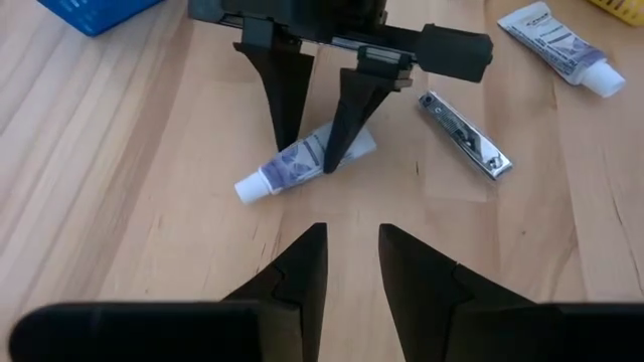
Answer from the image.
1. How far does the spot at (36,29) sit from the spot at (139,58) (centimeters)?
12.9 centimeters.
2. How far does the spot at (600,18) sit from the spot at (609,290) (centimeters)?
21.8 centimeters.
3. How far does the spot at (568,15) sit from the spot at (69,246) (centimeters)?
42.4 centimeters.
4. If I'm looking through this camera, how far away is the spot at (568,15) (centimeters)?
26.7 centimeters.
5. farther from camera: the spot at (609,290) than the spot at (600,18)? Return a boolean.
False
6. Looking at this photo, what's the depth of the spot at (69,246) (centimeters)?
22.7 centimeters.
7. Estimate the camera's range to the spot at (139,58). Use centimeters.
29.3 centimeters.
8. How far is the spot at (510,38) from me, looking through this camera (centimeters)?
26.3 centimeters.
